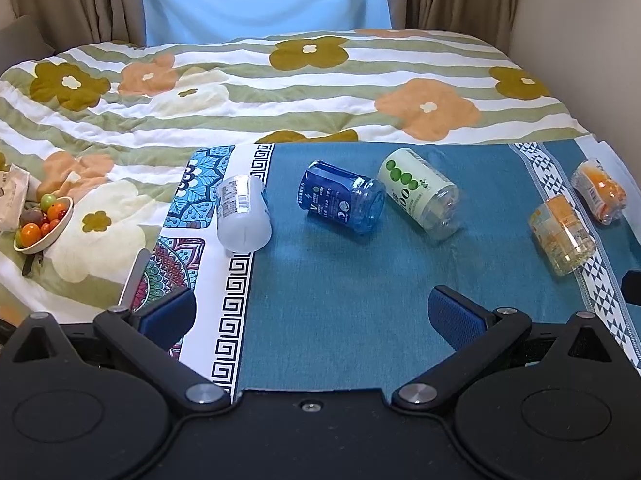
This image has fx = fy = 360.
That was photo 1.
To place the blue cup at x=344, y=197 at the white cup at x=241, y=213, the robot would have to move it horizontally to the left in the image.
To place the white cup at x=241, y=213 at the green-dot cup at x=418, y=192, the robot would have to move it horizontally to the right in the image.
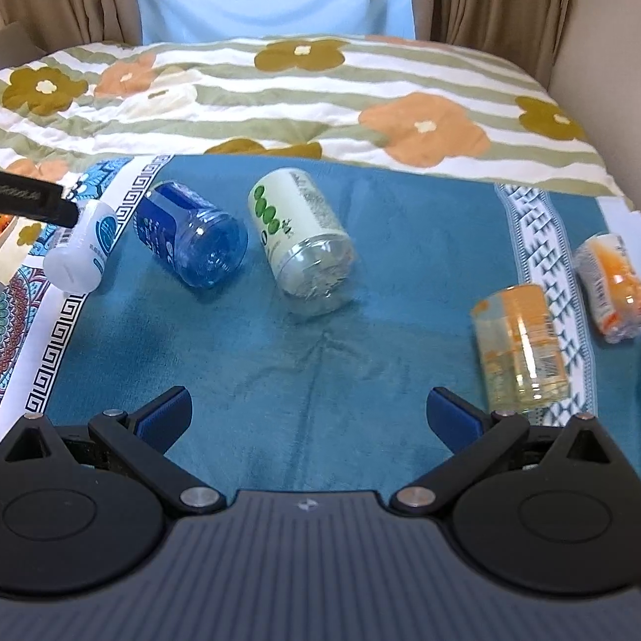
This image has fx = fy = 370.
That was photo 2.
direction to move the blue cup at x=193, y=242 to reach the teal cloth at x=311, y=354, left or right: right
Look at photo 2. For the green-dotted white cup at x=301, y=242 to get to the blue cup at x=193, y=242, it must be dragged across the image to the left.
